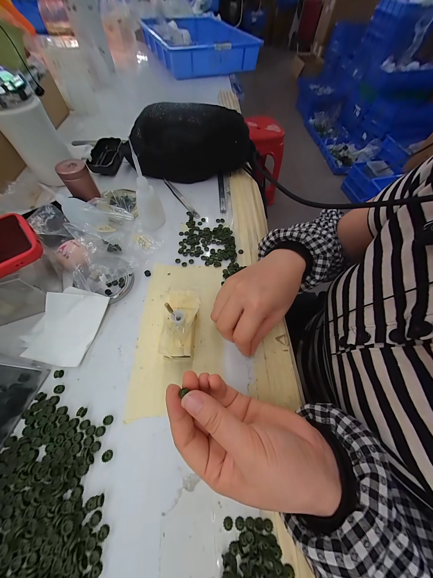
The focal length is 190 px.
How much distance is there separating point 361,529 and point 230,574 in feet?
0.389

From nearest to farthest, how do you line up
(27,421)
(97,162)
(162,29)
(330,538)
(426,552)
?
1. (330,538)
2. (426,552)
3. (27,421)
4. (97,162)
5. (162,29)

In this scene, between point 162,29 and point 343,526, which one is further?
point 162,29

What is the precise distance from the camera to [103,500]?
165mm

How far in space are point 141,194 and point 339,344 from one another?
1.100 ft

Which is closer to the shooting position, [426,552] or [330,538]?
[330,538]

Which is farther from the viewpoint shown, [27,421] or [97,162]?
[97,162]

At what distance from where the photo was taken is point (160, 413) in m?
0.202

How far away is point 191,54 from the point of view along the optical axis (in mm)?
644

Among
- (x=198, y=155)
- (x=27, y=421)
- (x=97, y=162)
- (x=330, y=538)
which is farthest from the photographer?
(x=97, y=162)

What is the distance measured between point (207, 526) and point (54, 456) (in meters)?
0.155

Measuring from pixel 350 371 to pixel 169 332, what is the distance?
20.2cm

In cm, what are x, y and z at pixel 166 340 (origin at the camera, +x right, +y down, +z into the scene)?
(-5.4, 5.6, 20.1)

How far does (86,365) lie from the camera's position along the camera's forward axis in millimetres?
220

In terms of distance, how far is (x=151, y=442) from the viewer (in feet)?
0.620

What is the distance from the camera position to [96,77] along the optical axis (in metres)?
0.704

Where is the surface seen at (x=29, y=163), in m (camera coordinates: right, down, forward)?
(-0.340, -0.228, 0.338)

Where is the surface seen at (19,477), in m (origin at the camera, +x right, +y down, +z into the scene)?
(-0.179, 0.171, 0.169)

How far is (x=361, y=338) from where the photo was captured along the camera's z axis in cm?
19.4

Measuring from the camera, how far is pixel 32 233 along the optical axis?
0.203 metres

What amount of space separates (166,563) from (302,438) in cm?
15.6

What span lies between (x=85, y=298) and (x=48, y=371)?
9.0cm

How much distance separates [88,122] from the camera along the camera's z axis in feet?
1.917
